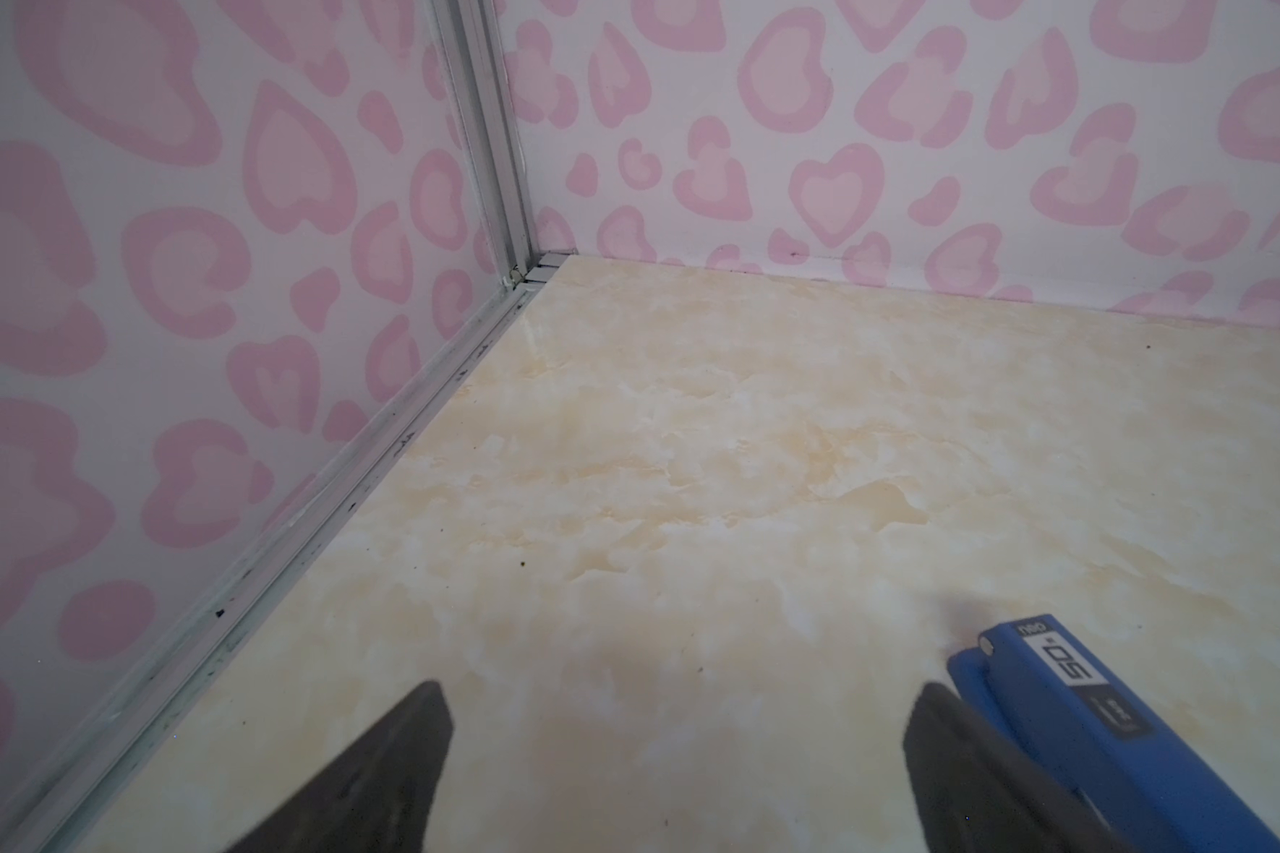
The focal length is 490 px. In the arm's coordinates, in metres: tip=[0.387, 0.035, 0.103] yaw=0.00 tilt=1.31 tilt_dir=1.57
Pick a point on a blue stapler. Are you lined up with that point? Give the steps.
Blue stapler: pixel (1029, 678)
Where the gripper would land, going straight down: (672, 835)
Offset right in the image ≈ 0.120 m
Offset up in the image ≈ 0.032 m
Image right, in the arm's axes = (cos(yaw), sin(yaw)) = (cos(0.00), sin(0.00)) = (1.000, 0.000)
Image up, in the arm's axes = (-sin(yaw), cos(yaw)) = (0.000, 1.000)
Move = offset right × image right + offset up × image up = 0.120 × (1.000, 0.000) + 0.032 × (0.000, 1.000) = (0.120, 0.032) m
New position = tip + move = (0.387, 0.035) + (0.120, 0.032) = (0.507, 0.067) m
Length of the move = √(0.120² + 0.032²) = 0.124 m
Lined up (within 0.02 m)? 0.124 ≥ 0.02, so no
